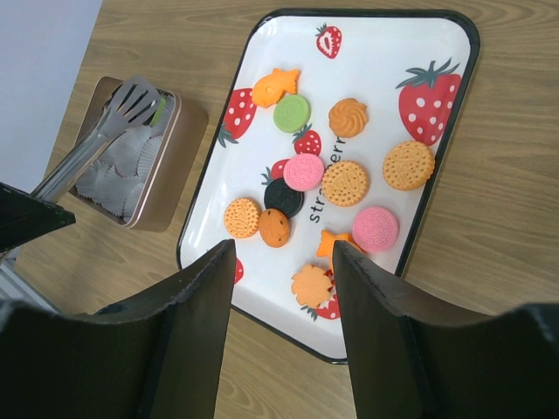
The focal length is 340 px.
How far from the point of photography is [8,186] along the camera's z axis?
12.56 inches

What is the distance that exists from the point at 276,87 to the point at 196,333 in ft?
1.157

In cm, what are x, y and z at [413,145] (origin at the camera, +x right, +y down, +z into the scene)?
(11.9, -6.0, 31.1)

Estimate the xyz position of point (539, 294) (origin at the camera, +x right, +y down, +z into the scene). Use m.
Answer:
(0.204, 0.066, 0.269)

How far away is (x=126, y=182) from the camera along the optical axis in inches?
18.88

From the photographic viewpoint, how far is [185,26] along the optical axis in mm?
509

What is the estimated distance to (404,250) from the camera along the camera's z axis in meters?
0.309

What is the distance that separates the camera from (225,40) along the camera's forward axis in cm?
46.5

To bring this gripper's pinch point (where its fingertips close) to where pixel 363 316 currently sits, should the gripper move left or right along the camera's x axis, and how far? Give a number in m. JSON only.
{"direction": "right", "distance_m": 0.024}

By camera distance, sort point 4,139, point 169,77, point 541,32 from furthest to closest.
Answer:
point 4,139 > point 169,77 > point 541,32

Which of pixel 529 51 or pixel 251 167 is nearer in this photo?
pixel 529 51

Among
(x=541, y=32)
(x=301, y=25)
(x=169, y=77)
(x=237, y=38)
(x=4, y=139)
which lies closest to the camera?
(x=541, y=32)

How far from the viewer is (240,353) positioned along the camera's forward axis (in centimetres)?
38.8

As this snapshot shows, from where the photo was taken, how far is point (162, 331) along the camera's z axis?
66mm

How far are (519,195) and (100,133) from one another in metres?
0.418

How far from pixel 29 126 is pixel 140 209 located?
40.5 cm

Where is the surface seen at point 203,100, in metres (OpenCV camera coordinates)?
(-0.111, -0.152, 0.469)

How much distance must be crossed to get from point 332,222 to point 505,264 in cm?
15.6

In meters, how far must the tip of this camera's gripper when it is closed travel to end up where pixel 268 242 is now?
0.230

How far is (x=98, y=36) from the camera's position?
61.9cm

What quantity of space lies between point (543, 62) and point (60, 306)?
2.329ft

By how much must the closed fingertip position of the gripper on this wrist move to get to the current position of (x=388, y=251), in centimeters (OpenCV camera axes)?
(9.9, 2.1, 17.0)

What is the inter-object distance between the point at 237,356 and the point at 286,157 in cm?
23.5

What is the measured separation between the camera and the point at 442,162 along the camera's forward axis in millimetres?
315

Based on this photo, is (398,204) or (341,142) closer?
(398,204)

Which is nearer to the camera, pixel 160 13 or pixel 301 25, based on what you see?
pixel 301 25

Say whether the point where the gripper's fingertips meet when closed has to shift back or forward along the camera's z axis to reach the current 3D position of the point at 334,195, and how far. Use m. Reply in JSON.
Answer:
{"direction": "forward", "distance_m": 0.197}
